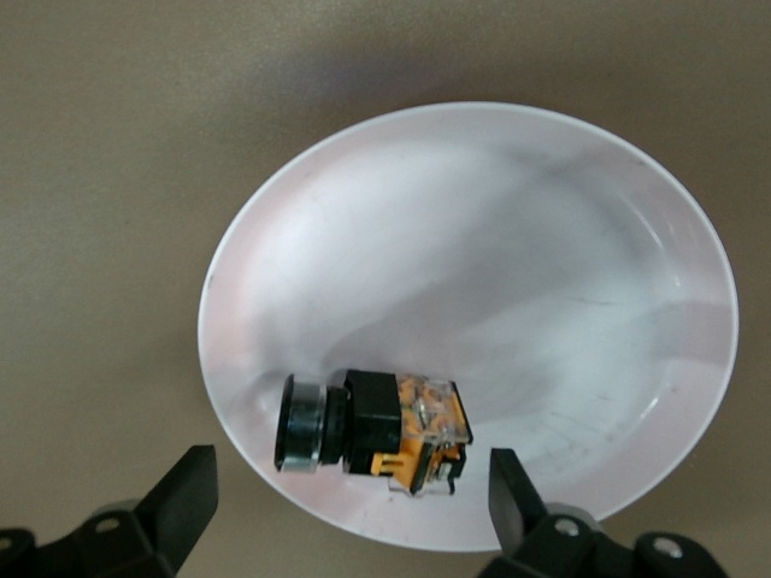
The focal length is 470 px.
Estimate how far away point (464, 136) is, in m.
0.141
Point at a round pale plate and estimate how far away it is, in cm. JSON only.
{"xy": [501, 249], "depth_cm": 16.2}
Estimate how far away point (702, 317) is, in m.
0.158
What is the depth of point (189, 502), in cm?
12.9
